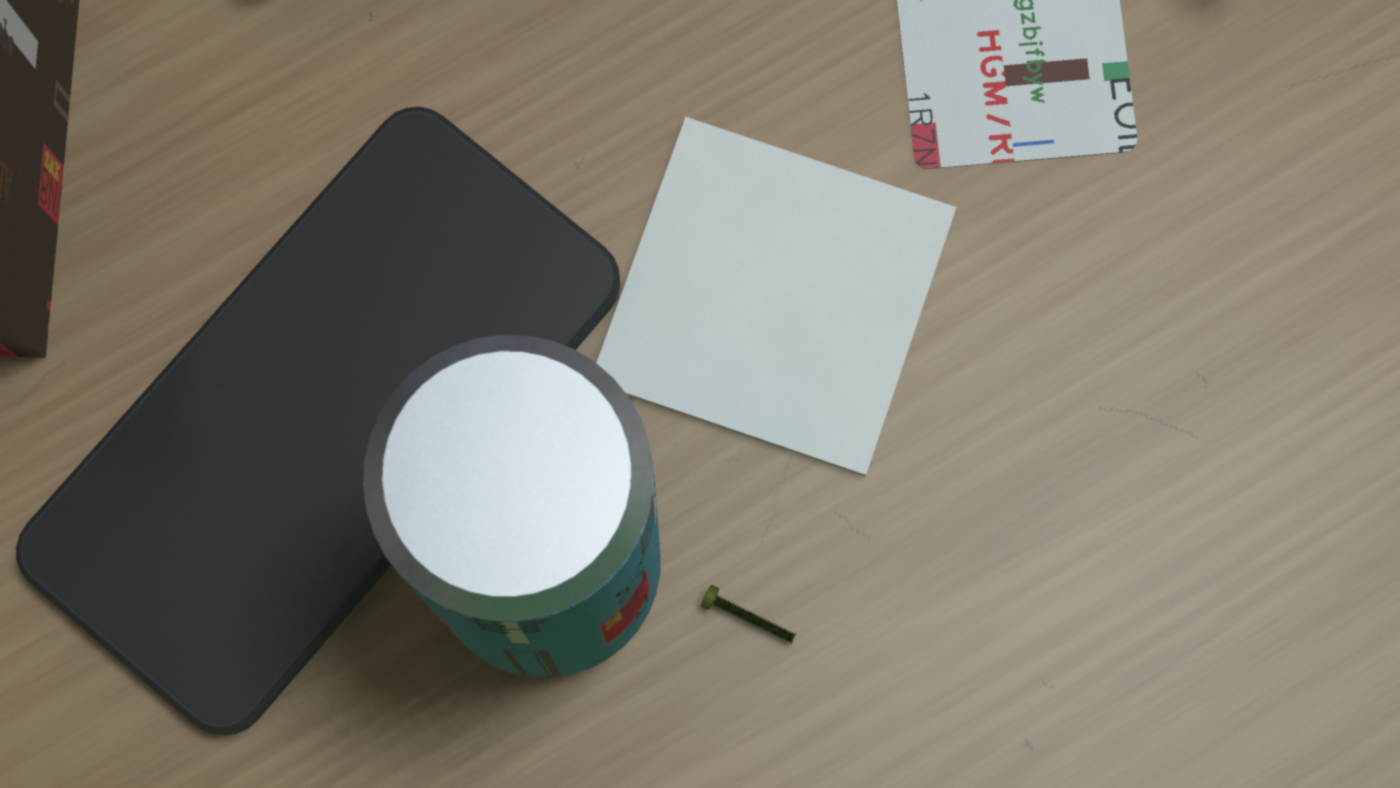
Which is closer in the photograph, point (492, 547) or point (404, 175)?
point (492, 547)

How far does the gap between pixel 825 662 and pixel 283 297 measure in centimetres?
15.3

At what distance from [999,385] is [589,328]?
9.8 centimetres

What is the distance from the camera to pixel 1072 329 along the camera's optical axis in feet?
1.976

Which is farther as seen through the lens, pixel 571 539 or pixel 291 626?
pixel 291 626

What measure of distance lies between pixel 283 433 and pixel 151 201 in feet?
0.223

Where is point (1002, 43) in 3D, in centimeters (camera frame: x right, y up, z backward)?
(7.3, 8.5, -61.5)

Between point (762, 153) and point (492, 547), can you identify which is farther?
point (762, 153)

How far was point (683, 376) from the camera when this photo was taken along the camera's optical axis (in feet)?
1.957

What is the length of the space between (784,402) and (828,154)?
0.205ft

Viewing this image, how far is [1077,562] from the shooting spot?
0.592 meters

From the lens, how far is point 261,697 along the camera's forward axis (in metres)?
0.577

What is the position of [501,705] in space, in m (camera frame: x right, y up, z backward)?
(-0.046, -0.072, -0.585)

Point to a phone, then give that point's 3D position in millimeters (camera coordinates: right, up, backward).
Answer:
(285, 413), at (-96, -5, -589)

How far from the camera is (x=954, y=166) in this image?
0.609 m

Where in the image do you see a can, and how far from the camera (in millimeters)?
(519, 502), 458 millimeters

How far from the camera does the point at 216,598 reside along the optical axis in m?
0.581

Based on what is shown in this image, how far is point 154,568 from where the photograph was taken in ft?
1.909

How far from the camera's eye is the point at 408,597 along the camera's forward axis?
58.9cm
